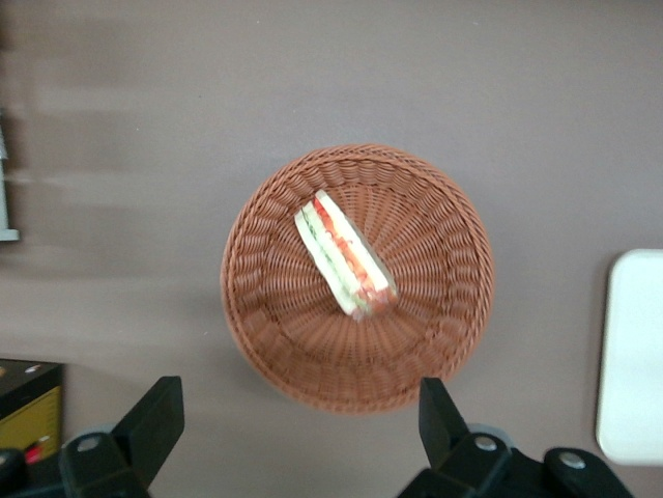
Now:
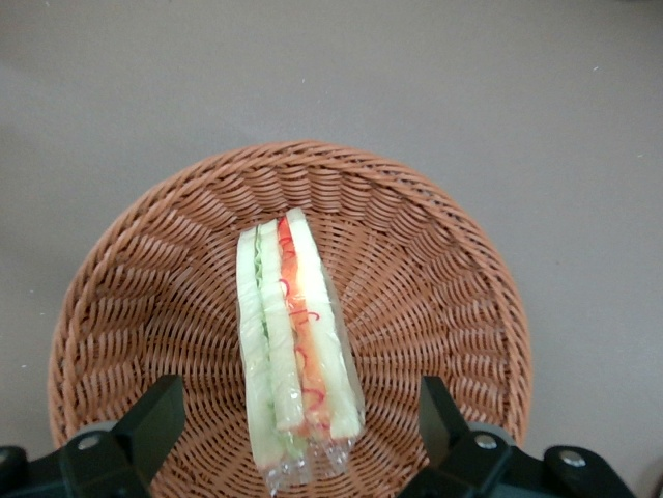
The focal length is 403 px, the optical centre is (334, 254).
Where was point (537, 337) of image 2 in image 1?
[494, 212]
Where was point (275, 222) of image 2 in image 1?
[310, 202]
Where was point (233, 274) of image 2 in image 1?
[299, 239]
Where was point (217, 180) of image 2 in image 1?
[272, 192]
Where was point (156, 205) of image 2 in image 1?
[247, 217]
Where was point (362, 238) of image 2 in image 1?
[363, 192]
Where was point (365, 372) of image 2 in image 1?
[393, 268]
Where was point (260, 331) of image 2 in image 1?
[326, 258]
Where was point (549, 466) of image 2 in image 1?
on the gripper
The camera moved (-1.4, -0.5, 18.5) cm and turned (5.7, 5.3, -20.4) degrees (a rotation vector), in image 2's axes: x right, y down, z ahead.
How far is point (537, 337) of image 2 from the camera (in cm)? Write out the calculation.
In image 1: (494, 212)
Lens distortion: small
Corrected for the turn = (494, 212) rotated by (-5.7, -5.3, 20.4) degrees = (451, 302)
Shift in x = 451 - 537 = -86 px
Pixels from centre = 451 - 334 = 117 px
Depth = (focal length * move right - pixels from centre * move ahead) / shift = (403 * (-1.4) - 117 * 18.5) / (-86) = (-564.2 - 2164.5) / (-86) = -2728.7 / (-86) = 31.7 cm
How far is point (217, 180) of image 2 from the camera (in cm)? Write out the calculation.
In image 1: (272, 192)
Lens distortion: small
Corrected for the turn = (272, 192) rotated by (-5.7, -5.3, 20.4) degrees = (254, 207)
Shift in x = 254 - 217 = 37 px
Pixels from centre = 254 - 334 = -80 px
Depth = (focal length * move right - pixels from centre * move ahead) / shift = (403 * (-1.4) - (-80) * 18.5) / 37 = (-564.2 - (-1480)) / 37 = 915.8 / 37 = 24.8 cm
